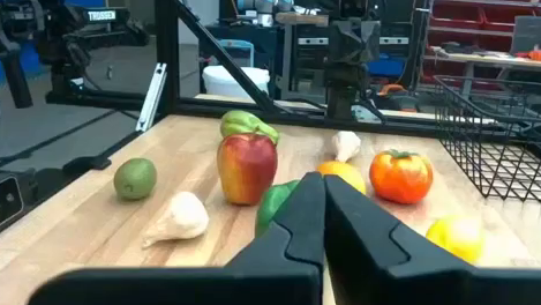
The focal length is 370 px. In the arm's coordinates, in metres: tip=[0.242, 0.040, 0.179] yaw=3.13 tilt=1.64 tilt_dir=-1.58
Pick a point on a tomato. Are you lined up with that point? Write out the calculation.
Tomato: at (400, 170)
Going straight down, the gripper lands: below the picture
Error right in the picture ~ 0.132 m
Error up in the picture ~ 0.338 m
Picture right, in the arm's axes = (cos(yaw), sin(yaw)) = (cos(3.13), sin(3.13)) = (-1.000, 0.012)
Picture up, in the arm's axes = (-sin(yaw), cos(yaw)) = (-0.012, -1.000)
Move = error right * picture right + error up * picture up = 0.132 * (-1.000, 0.012) + 0.338 * (-0.012, -1.000) = (-0.136, -0.336) m
Goal = tip + move = (0.242, 0.040) + (-0.136, -0.336) = (0.106, -0.296) m
Length of the move = sqrt((-0.136)**2 + (-0.336)**2) = 0.362 m
Lined up (within 0.02 m)? 0.362 >= 0.02, so no
